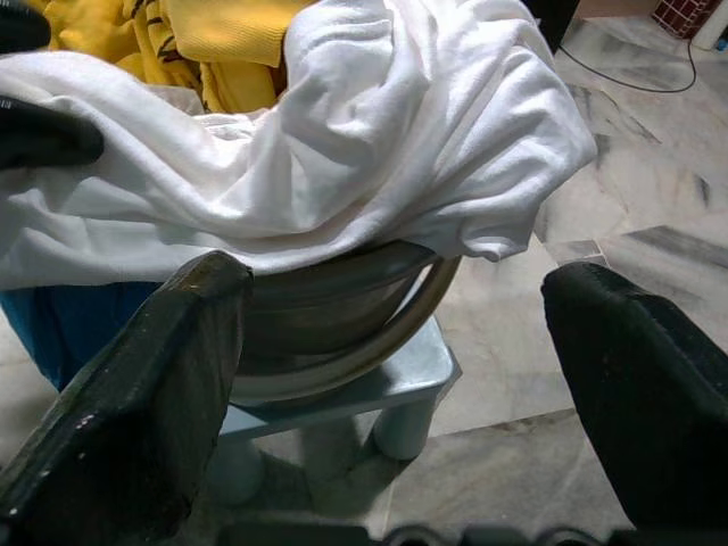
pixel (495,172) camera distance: 8 inches.
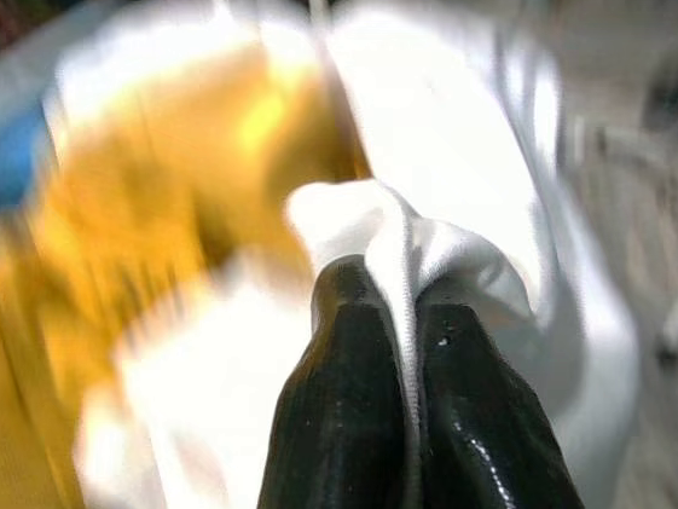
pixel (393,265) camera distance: 3 inches.
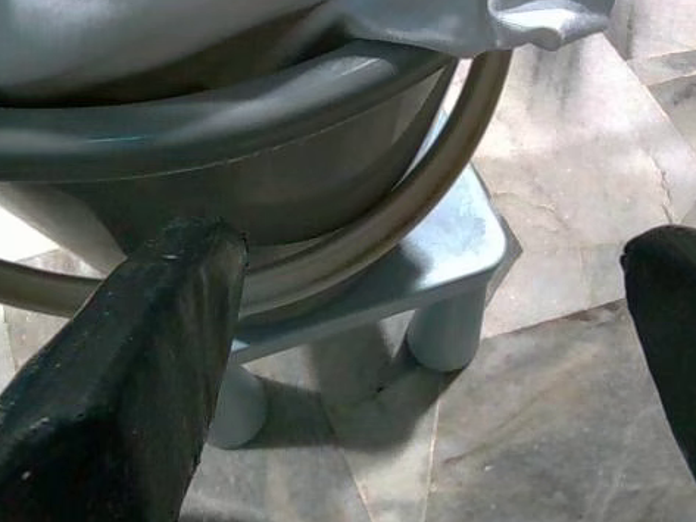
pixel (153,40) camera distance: 5 inches.
